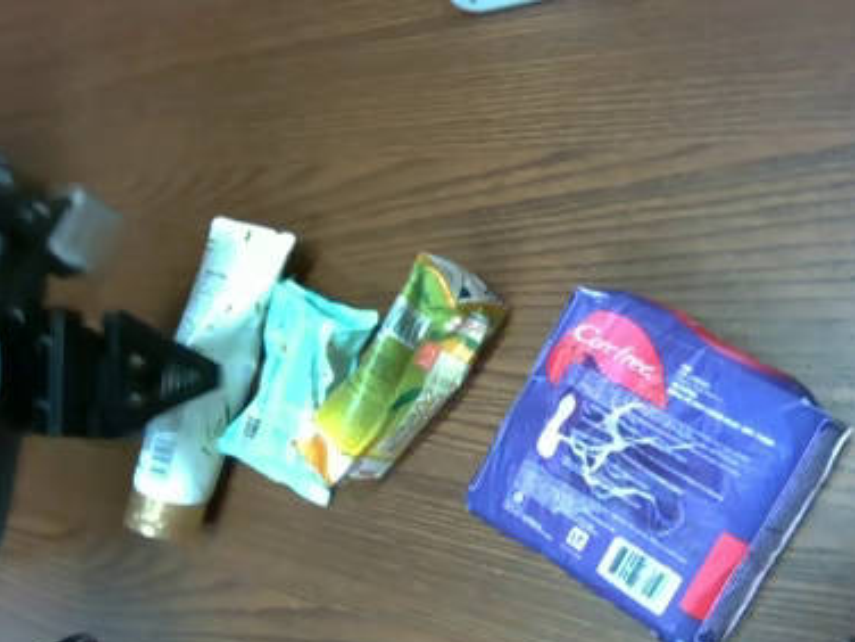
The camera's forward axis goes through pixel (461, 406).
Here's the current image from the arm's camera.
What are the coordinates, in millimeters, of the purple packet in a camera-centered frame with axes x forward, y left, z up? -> 312, -87, -17
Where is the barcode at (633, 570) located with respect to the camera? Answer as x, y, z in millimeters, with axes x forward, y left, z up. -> 313, -73, -70
